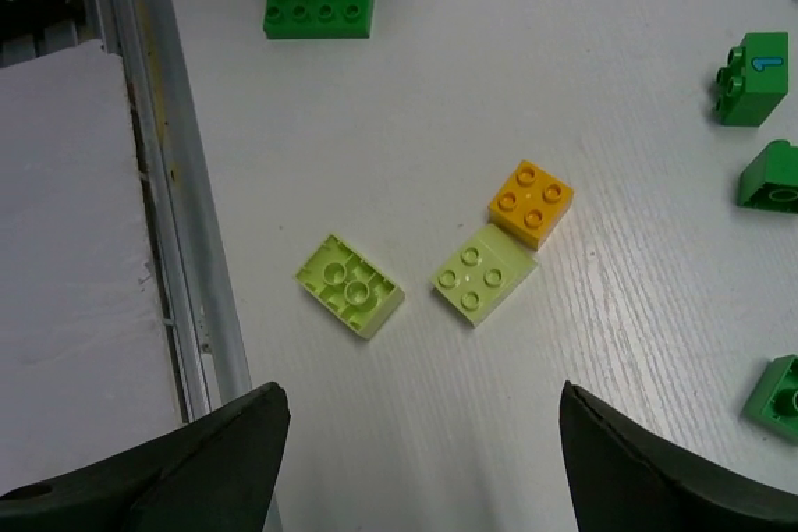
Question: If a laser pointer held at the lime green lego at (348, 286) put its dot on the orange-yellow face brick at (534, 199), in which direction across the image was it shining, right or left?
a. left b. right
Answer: b

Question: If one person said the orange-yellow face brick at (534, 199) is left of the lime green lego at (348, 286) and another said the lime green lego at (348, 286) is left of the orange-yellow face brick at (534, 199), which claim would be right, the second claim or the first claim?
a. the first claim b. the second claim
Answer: b

